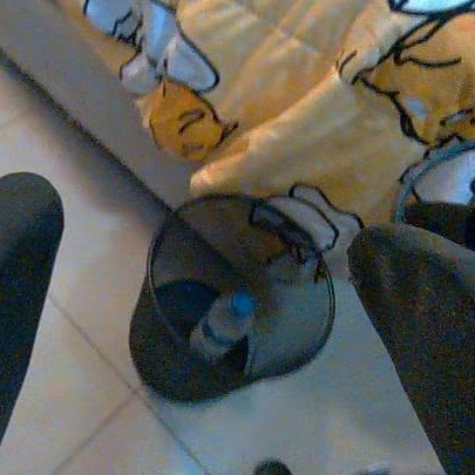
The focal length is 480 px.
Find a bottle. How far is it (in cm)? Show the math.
Position in the image: (226, 323)
Opposite edges: (207, 312), (241, 338)
Apparent size = √((241 − 207)² + (338 − 312)²) = 43 px
True size ≈ 5.7 cm
Depth = focal length × true size / apparent size = 480 × 5.7 / 43 = 63.6 cm
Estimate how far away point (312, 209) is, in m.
0.61
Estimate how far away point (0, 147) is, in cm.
93.2
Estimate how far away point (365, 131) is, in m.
0.51
